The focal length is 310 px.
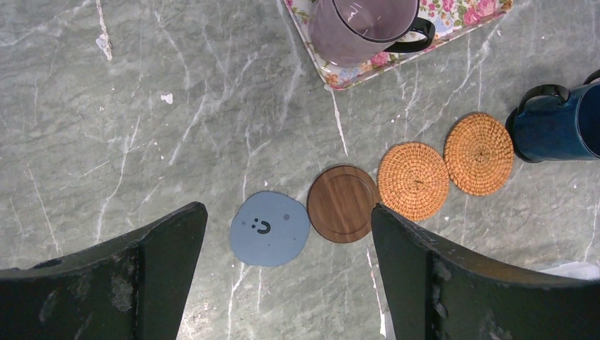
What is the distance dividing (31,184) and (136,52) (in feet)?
0.536

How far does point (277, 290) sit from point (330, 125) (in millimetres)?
198

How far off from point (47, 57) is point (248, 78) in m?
0.193

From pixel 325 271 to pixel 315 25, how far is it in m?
0.272

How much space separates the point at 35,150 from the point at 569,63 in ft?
2.240

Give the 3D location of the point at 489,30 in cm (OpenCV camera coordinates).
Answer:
(26.1, -19.4, 41.3)

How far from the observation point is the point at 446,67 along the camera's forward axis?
39.7 centimetres

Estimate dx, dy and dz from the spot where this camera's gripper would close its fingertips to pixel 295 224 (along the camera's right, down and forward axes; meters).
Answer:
(0.002, 0.042, 0.196)

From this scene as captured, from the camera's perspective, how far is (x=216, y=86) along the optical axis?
1.080ft

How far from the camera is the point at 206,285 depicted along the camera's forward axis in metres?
0.325

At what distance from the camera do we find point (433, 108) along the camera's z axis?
391 millimetres

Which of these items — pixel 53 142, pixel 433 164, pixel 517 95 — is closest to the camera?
pixel 53 142

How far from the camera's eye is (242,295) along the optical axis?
1.093 feet

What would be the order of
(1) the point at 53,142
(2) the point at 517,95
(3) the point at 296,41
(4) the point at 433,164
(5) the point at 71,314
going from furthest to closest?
(2) the point at 517,95
(4) the point at 433,164
(3) the point at 296,41
(1) the point at 53,142
(5) the point at 71,314

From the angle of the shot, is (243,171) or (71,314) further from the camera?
(243,171)

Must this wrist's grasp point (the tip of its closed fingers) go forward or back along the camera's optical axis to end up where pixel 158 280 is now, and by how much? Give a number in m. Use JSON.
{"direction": "back", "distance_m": 0.049}

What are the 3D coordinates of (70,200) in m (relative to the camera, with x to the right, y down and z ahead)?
(-0.224, 0.028, 0.296)

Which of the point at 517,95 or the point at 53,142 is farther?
the point at 517,95

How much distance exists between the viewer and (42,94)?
0.956ft

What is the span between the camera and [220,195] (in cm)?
32.9

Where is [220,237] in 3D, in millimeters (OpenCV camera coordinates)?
(-85, 71, 328)

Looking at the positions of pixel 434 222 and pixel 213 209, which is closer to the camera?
pixel 213 209

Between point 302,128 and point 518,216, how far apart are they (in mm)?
329

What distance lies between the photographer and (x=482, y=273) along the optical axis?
0.066m

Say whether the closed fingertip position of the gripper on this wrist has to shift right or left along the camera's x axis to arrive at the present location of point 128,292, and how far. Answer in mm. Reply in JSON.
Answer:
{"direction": "left", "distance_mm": 41}

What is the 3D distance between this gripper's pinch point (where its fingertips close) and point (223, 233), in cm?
20.1

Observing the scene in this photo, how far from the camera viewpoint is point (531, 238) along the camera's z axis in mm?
425
